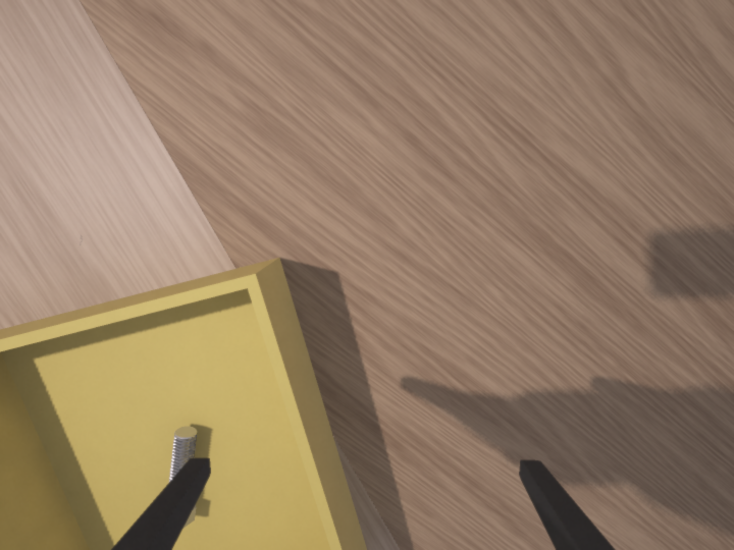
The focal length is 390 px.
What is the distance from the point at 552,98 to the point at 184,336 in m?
0.236

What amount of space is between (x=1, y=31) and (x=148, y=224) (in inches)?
4.46

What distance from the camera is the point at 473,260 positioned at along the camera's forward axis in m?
0.219

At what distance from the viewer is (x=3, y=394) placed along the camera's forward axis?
8.43 inches

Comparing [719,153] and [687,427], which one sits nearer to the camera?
[719,153]

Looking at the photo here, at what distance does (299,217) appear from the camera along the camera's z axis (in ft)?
0.698

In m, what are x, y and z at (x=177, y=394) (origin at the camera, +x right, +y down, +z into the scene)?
(-0.109, 0.069, 0.226)

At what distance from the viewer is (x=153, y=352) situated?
22.1cm

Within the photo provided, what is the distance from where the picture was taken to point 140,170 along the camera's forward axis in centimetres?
20.6

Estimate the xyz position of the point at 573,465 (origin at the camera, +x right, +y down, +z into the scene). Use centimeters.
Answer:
(12.8, 11.9, 24.4)

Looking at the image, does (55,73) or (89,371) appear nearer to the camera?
(55,73)

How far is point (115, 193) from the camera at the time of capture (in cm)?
20.8

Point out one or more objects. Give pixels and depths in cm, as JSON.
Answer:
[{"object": "bin", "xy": [155, 384], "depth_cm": 22.4}]

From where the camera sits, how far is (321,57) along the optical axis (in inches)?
7.84

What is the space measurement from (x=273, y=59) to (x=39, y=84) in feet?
0.389

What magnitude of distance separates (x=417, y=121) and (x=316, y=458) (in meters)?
0.176

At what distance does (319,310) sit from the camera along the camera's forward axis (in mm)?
222
